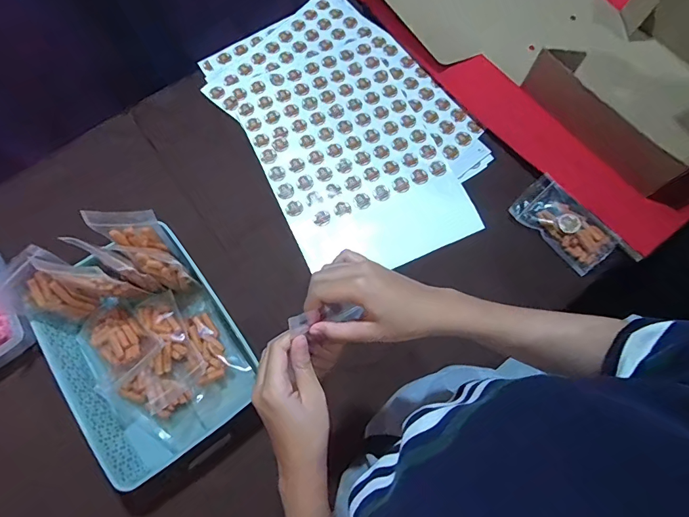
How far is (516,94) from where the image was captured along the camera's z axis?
31.00 inches

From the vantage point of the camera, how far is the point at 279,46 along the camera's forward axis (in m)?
0.856

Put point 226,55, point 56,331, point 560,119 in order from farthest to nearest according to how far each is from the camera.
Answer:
point 226,55 → point 560,119 → point 56,331

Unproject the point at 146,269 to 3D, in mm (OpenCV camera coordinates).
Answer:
(-284, 16, 586)

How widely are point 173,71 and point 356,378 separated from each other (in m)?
0.663

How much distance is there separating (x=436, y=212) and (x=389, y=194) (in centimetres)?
9.1

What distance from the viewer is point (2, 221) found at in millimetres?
713

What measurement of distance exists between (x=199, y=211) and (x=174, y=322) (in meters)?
0.215

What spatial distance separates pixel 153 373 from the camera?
0.603m

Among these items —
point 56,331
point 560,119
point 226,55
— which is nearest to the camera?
point 56,331

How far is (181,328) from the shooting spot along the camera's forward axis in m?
0.621

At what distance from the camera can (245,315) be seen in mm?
665

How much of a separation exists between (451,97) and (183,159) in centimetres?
53.6

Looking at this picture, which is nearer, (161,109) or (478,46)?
(161,109)

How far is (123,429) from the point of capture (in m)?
0.604

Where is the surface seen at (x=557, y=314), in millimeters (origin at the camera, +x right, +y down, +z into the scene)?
(206, 54, 397)

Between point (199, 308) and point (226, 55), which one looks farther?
point (226, 55)

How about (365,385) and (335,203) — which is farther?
(335,203)

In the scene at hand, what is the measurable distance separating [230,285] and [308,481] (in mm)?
405

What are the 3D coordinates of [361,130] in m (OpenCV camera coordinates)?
(0.033, -0.245, 0.788)

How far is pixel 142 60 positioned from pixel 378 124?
43.7cm

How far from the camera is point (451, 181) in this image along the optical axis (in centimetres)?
75.6

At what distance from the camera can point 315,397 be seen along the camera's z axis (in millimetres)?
358
